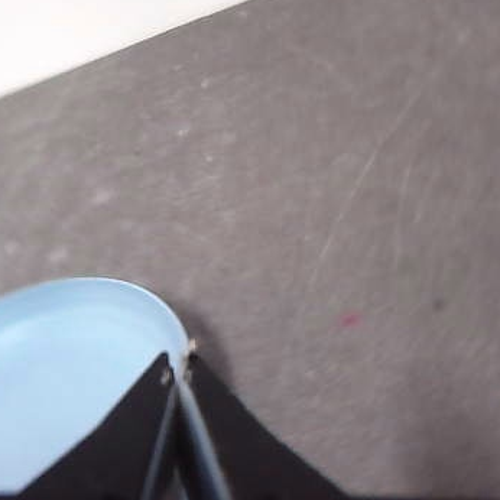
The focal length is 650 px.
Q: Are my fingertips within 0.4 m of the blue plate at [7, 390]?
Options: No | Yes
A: Yes
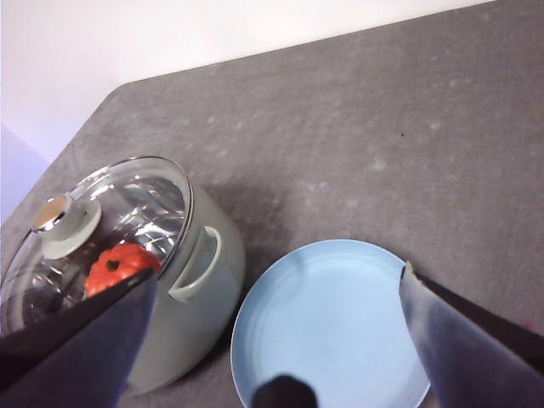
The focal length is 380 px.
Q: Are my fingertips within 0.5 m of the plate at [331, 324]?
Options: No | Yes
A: Yes
